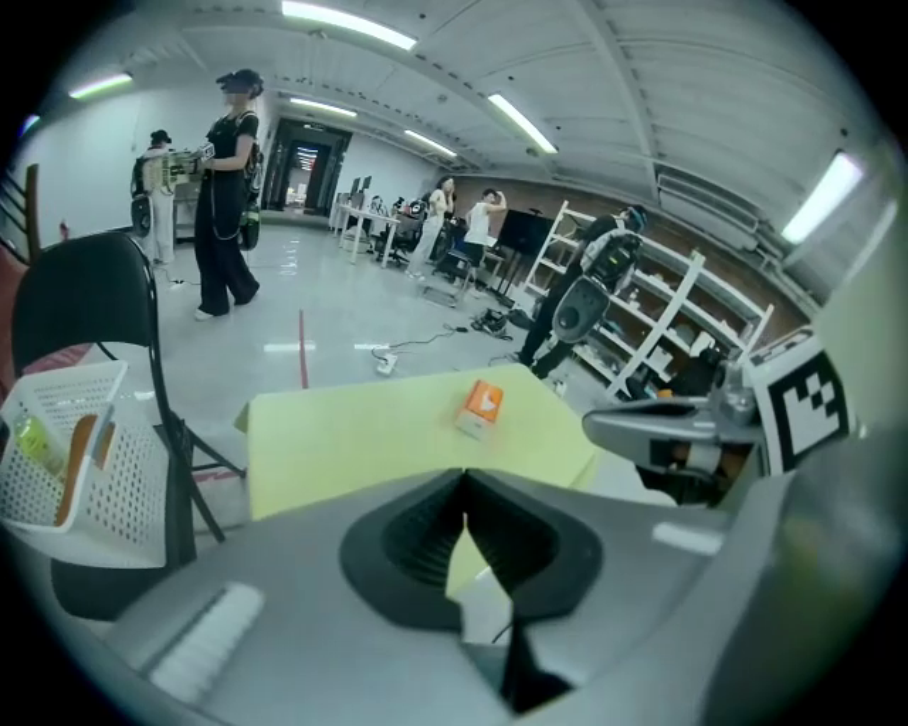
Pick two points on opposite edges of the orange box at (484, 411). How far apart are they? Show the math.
True size ≈ 8.8 cm
Edges: (465, 402), (497, 417)
Apparent size = sqrt((497 - 465)^2 + (417 - 402)^2) = 35 px
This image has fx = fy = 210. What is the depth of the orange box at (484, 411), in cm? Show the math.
Distance = focal length * true size / apparent size = 210 * 8.8 / 35 = 52.8 cm
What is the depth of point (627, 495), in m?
1.06
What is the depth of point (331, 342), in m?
1.25
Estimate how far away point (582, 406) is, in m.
1.80
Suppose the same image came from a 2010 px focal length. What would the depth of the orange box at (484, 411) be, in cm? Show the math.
Distance = focal length * true size / apparent size = 2010 * 8.8 / 35 = 505.4 cm
